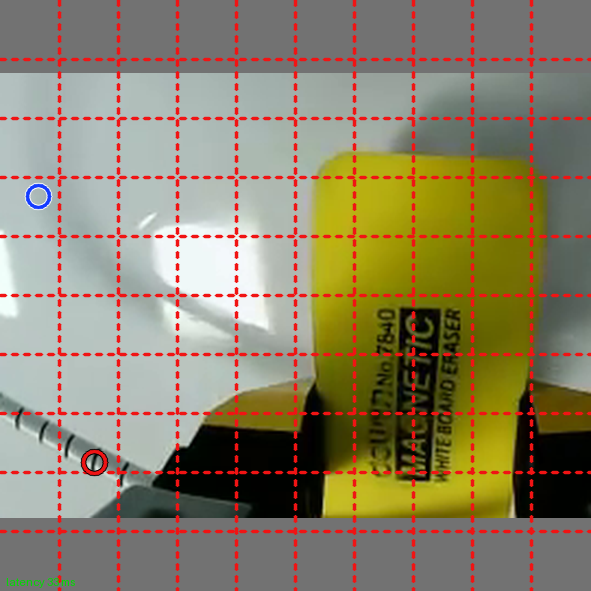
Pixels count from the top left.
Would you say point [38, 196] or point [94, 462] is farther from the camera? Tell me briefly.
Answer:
My answer is point [94, 462].
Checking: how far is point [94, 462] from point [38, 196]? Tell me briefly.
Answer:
About 5.2 inches apart.
